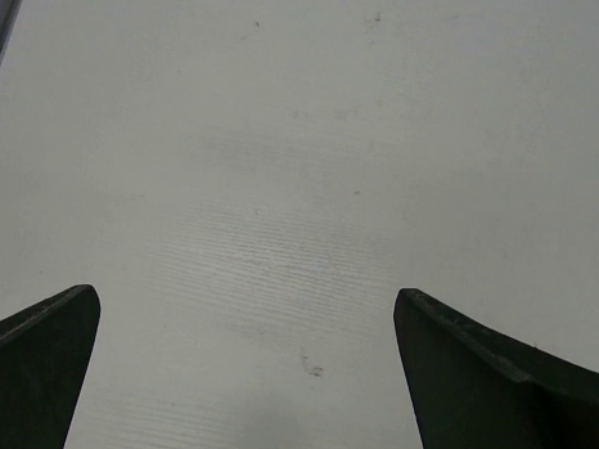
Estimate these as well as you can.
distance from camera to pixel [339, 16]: 39.7 centimetres.
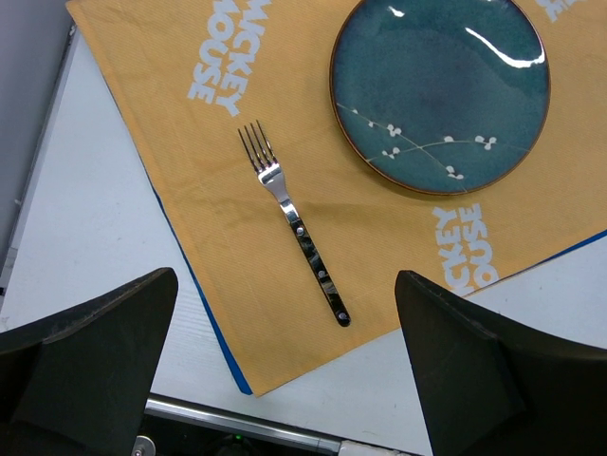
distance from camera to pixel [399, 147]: 35.8 centimetres.
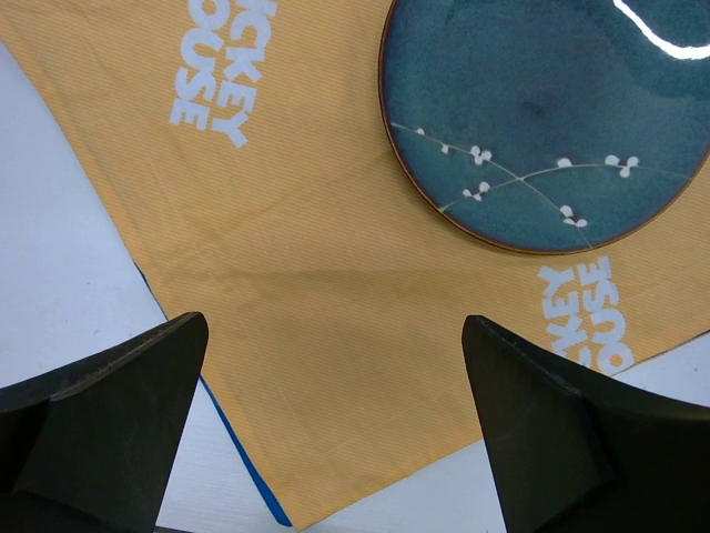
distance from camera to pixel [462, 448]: 30.9 centimetres.
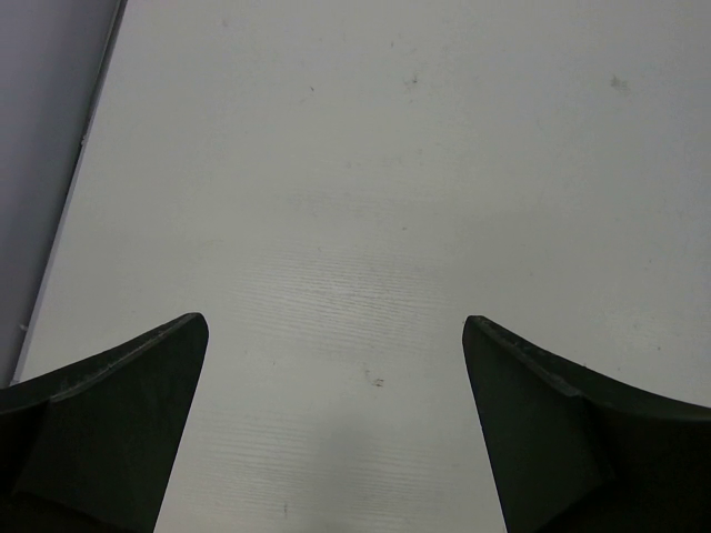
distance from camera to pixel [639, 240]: 36.4 centimetres.
